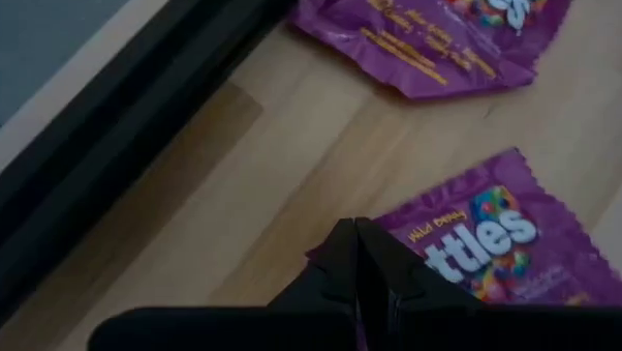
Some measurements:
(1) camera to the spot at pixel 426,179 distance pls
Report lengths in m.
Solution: 0.113
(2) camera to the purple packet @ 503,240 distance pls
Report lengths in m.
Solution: 0.106
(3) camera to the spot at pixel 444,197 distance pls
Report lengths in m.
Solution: 0.109
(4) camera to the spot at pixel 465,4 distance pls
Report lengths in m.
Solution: 0.107
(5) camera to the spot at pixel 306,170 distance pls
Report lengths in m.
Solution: 0.110
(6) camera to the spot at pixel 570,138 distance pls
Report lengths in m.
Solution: 0.118
